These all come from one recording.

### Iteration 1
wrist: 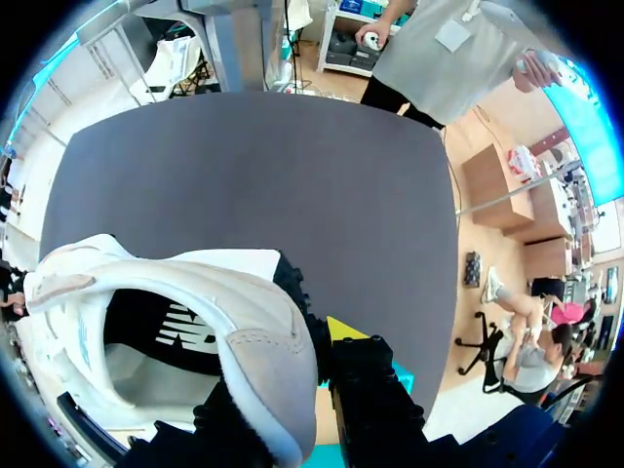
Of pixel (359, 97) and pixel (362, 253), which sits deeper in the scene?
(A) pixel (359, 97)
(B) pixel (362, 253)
A
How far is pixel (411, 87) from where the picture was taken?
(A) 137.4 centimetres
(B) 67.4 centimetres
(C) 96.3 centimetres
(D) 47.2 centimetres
D
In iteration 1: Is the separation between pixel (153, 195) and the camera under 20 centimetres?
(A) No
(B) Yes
A

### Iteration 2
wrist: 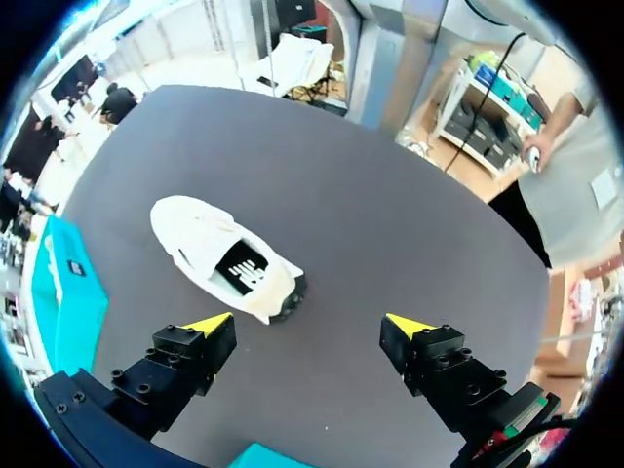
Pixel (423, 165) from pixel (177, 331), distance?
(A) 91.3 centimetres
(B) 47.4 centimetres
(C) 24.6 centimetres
B
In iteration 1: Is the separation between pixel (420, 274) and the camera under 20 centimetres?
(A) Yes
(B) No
B
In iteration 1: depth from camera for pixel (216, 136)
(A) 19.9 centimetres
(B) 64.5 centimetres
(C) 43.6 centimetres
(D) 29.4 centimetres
C
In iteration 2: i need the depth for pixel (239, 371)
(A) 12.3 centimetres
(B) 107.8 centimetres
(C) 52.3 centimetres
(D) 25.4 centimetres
D
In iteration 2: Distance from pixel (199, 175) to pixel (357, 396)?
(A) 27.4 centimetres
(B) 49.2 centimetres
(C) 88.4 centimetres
B
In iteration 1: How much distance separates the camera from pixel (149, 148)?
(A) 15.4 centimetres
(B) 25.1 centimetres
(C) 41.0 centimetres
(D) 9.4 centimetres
C
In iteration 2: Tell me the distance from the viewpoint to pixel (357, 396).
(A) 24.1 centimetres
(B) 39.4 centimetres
A
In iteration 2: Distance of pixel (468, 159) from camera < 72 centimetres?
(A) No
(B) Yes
A
